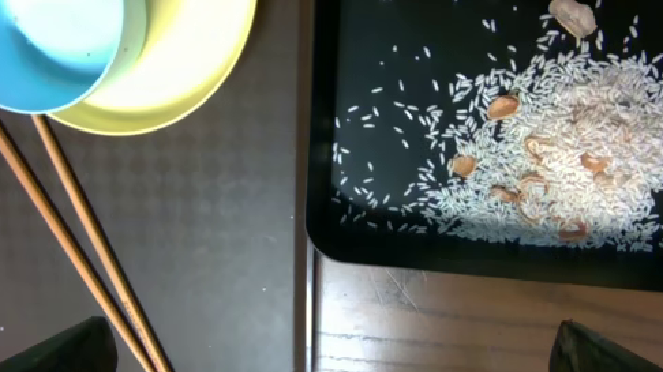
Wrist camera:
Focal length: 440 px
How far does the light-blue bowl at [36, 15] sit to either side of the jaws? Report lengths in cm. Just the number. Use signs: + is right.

-18.7

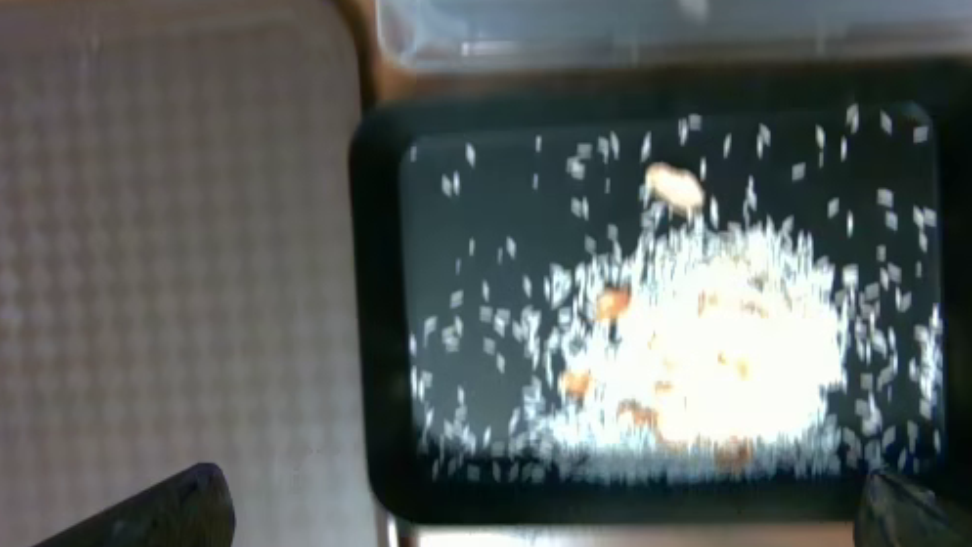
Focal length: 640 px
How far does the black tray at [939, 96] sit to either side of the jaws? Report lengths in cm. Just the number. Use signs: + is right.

+17.5

